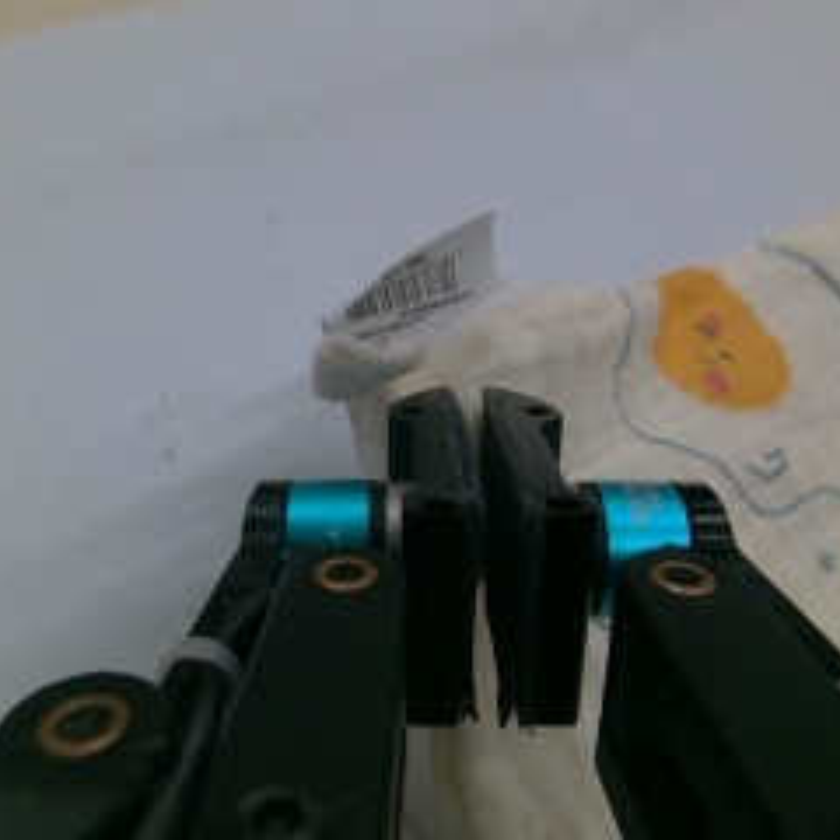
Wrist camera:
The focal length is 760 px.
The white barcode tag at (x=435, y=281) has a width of 12mm.
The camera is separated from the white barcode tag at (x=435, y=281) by 136mm.
